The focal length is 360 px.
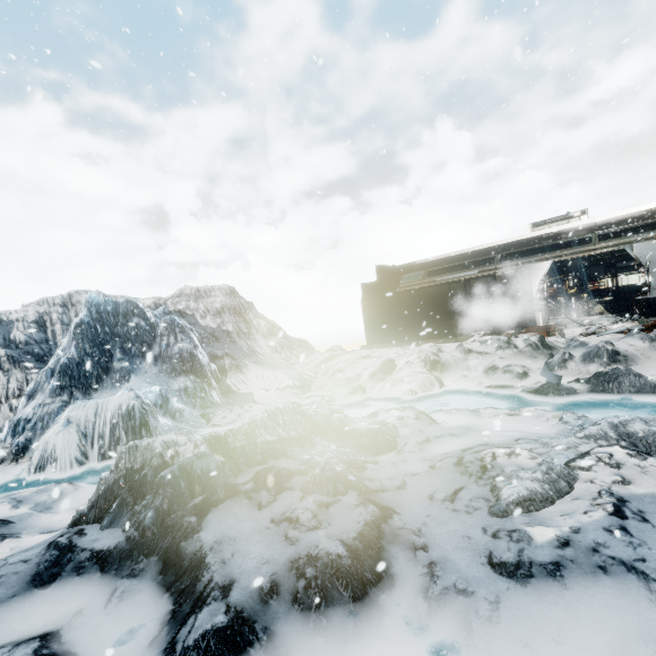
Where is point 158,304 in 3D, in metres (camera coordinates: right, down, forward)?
(-9.20, -1.20, 19.41)

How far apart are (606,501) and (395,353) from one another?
1196cm

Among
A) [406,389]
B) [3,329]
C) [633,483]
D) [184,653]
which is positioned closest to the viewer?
[184,653]

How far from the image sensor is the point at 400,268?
73.2 ft

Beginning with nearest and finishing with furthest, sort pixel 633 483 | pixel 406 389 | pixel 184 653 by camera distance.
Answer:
pixel 184 653 → pixel 633 483 → pixel 406 389

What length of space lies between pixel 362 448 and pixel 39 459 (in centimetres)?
760

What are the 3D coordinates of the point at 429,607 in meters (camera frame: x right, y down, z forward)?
(0.85, 2.38, 3.03)

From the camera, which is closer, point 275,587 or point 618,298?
point 275,587

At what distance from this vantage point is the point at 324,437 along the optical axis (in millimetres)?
6473

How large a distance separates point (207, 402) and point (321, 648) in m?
10.7

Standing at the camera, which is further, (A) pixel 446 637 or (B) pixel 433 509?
(B) pixel 433 509

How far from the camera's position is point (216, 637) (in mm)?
2755

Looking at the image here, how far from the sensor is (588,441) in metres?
5.19

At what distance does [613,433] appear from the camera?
5.21 metres

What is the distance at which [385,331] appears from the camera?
2012cm

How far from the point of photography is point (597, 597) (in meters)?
2.93

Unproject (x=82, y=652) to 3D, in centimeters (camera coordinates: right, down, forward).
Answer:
(-210, 277, 295)

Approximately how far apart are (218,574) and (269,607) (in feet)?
2.00

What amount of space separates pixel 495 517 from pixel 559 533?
2.00ft

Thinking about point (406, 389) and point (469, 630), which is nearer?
point (469, 630)

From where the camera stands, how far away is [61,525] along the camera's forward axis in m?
5.21

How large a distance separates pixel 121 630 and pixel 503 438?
20.1ft

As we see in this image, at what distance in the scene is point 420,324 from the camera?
18751mm
